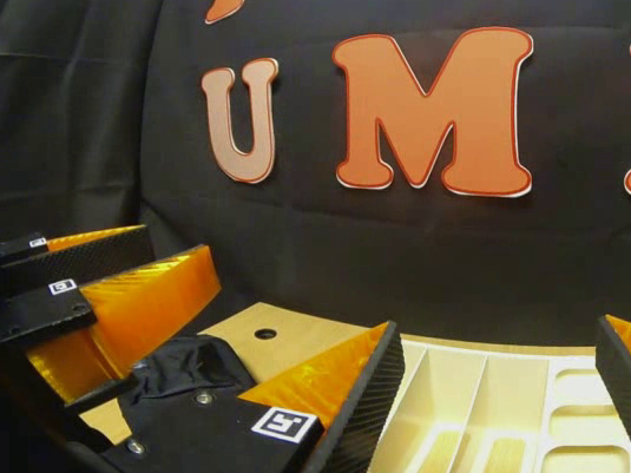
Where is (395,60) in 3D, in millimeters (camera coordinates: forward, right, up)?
(563, 116, 331)

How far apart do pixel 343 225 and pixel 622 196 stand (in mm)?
522

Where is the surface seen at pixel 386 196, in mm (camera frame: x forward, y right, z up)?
(677, 129, 83)

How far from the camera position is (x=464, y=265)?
25.29 inches

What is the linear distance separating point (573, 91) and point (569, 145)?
96mm

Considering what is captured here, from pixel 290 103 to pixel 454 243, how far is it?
45.5 centimetres

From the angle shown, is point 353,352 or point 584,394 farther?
point 584,394

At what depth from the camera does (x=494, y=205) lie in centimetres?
55.7

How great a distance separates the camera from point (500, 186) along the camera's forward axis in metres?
0.54

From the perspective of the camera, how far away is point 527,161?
492mm

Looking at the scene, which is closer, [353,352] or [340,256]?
[353,352]

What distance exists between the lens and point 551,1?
0.37 meters

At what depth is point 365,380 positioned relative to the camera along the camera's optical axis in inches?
4.61

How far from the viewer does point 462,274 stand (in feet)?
2.14

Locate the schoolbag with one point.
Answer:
(186, 368)

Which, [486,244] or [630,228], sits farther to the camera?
[486,244]

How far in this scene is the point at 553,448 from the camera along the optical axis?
25.8cm

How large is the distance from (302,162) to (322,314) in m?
0.41
